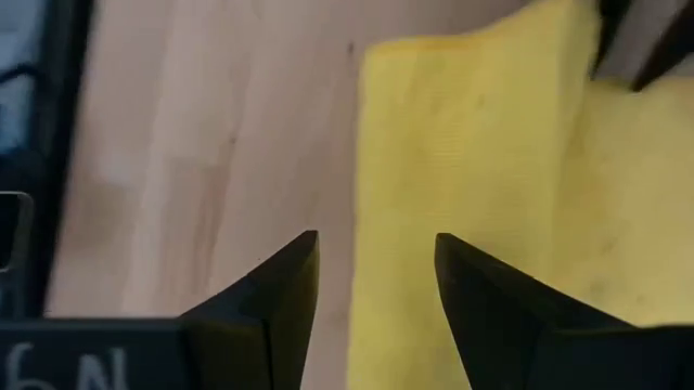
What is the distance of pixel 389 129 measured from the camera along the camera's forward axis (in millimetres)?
142

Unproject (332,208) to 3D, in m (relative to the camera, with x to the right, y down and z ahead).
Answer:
(-0.008, 0.007, 0.179)

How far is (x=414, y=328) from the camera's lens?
14.1cm

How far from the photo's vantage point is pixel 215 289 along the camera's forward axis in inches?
7.41

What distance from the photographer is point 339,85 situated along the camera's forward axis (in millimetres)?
178

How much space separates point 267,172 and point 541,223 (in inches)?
5.01

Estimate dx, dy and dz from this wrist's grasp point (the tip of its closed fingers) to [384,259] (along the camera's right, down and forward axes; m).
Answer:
(0.004, 0.008, 0.034)

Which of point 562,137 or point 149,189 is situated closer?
point 562,137

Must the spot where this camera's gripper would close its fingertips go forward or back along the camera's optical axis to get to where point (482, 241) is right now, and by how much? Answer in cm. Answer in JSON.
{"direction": "forward", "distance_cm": 2.7}

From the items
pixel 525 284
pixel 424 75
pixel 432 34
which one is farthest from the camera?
pixel 432 34

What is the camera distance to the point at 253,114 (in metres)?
0.183

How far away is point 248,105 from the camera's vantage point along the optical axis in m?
0.184

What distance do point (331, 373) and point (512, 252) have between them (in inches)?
4.34

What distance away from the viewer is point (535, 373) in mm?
62

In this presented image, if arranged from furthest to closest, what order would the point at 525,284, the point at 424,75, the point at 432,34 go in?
1. the point at 432,34
2. the point at 424,75
3. the point at 525,284

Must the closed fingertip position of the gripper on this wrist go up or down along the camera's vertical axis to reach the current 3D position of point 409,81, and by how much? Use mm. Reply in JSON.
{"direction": "up", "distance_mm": 63}

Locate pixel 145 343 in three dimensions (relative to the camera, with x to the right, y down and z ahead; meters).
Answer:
(-0.021, 0.015, 0.036)

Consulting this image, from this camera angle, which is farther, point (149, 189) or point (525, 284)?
point (149, 189)

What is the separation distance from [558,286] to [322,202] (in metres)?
0.119

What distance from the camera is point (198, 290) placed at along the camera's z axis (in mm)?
189

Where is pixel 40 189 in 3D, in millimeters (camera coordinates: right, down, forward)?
(-168, -3, 192)

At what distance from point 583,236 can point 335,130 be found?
0.419ft

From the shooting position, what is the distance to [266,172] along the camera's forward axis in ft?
0.601

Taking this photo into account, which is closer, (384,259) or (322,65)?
(384,259)

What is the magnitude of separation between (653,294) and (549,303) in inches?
5.72

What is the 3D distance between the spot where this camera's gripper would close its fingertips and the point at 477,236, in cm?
4.8

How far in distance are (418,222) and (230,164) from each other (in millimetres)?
104
